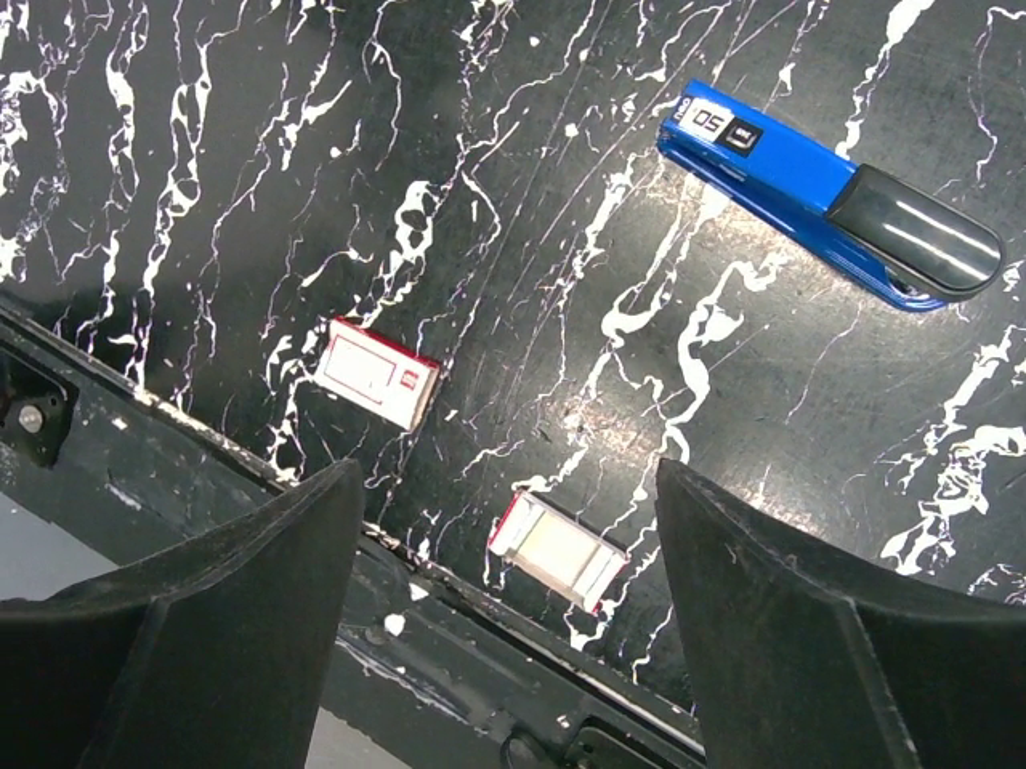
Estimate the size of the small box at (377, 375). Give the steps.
True span: about 6.7 cm
Endpoints: (325, 350), (428, 399)
Span in pixels = sqrt((428 - 325)^2 + (399 - 350)^2) = 114 px
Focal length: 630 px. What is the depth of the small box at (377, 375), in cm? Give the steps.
Depth = focal length * true span / span in pixels = 630 * 6.7 / 114 = 37.0 cm
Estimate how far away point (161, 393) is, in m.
0.420
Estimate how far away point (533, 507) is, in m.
0.352
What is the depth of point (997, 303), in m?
0.280
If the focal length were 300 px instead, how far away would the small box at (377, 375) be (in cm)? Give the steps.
Depth = focal length * true span / span in pixels = 300 * 6.7 / 114 = 17.6 cm
